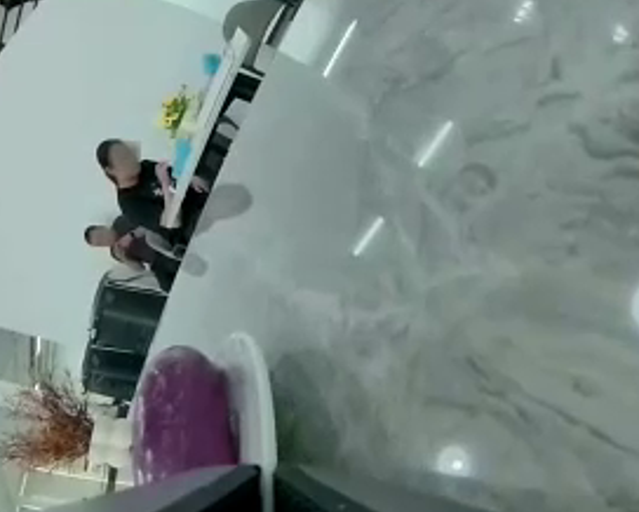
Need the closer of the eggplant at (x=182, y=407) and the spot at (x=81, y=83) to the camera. eggplant at (x=182, y=407)
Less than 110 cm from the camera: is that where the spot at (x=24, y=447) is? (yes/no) Yes.
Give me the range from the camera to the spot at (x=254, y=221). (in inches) 12.0
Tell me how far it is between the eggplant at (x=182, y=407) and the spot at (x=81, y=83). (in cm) 338.0
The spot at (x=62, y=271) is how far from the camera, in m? 3.346
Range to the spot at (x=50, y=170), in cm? 276.6
